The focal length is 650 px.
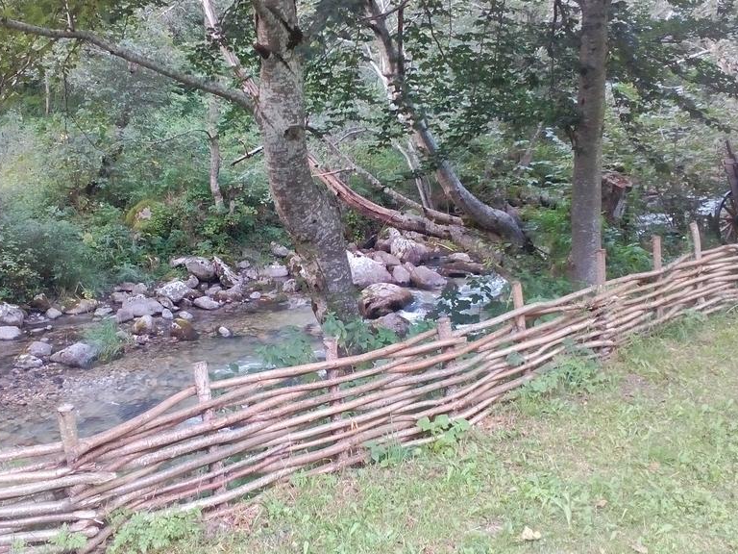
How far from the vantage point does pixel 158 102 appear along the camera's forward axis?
13355 mm

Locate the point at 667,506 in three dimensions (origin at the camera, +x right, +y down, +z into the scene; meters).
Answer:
(1.28, 0.99, 2.87)

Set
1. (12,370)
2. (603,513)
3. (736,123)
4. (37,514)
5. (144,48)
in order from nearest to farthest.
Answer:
(37,514) → (603,513) → (12,370) → (736,123) → (144,48)

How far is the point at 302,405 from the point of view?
307cm

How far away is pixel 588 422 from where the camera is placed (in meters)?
3.67

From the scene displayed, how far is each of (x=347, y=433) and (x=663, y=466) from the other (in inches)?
60.0

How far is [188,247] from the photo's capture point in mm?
13045

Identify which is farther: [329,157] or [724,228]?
[329,157]

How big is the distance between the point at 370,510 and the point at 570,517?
0.85 meters

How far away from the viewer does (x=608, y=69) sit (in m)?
5.98

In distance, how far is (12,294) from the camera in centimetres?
1016

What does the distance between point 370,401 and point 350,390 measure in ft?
0.41

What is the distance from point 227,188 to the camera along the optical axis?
46.3 feet

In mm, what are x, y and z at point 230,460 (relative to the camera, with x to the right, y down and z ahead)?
(-652, 859, 2992)

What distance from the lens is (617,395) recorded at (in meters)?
4.03

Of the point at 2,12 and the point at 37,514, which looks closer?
the point at 37,514

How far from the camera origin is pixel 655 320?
4.92 metres

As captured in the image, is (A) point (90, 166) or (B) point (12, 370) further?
(A) point (90, 166)

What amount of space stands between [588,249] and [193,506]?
3.98 m

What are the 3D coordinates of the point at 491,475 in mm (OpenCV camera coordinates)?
(587, 956, 3158)

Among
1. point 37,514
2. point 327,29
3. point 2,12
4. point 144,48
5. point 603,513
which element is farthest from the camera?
point 144,48

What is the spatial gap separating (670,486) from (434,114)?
3.94 metres

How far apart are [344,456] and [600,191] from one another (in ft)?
11.3
